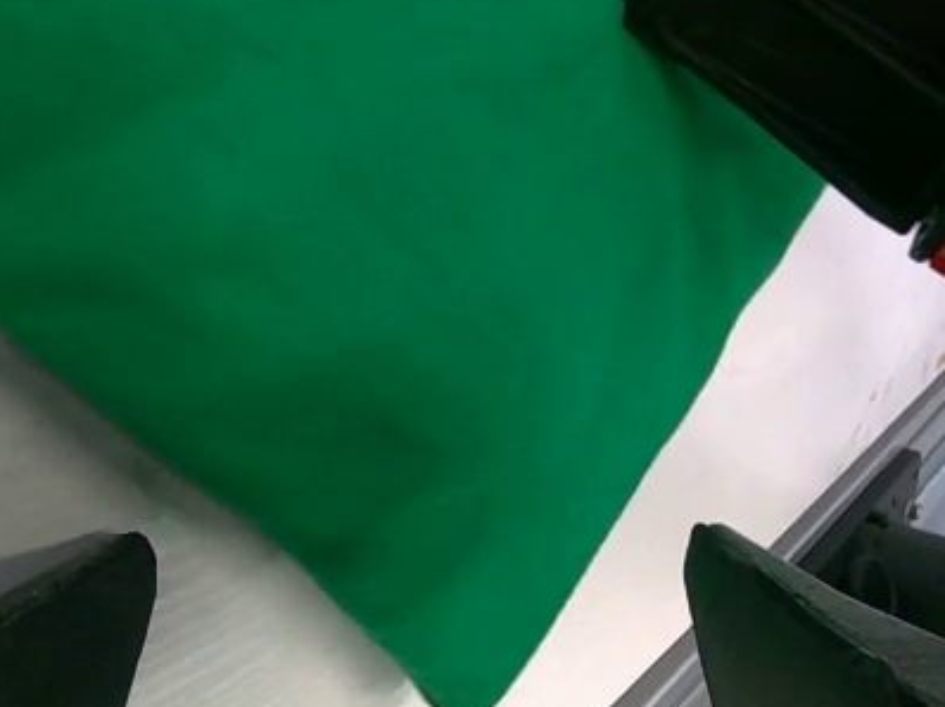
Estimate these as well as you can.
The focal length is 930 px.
Query: You're trying to reach the green fabric at x=269, y=110. Move left or right?
Result: Left for the green fabric at x=269, y=110.
Query: Compute the distance along the gripper's forward axis from the finger tips to the green fabric at x=269, y=110.
Result: About 4.4 centimeters along the axis.
